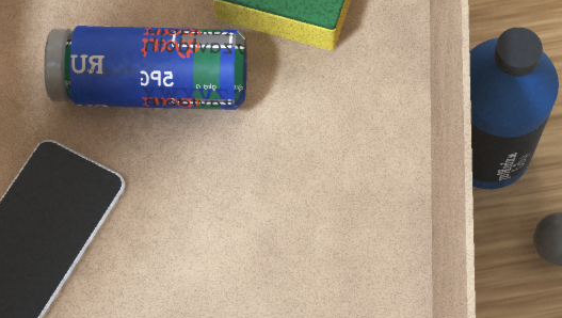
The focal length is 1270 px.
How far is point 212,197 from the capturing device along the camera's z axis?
0.964 metres

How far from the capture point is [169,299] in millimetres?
934

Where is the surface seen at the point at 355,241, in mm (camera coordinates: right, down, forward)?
(56, 62, 948)

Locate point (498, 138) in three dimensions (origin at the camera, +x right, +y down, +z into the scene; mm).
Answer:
(151, -14, 876)

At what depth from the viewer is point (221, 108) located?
965 millimetres

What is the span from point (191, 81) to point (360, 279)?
0.630 feet

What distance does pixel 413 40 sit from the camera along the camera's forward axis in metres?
1.012

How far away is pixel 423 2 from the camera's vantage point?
1025 mm

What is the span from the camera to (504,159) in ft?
2.986

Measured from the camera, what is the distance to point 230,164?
0.974 m

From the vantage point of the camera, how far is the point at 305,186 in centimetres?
96.6

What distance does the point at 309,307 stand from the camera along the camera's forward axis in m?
0.929

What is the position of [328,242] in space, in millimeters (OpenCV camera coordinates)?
(36, 62, 948)
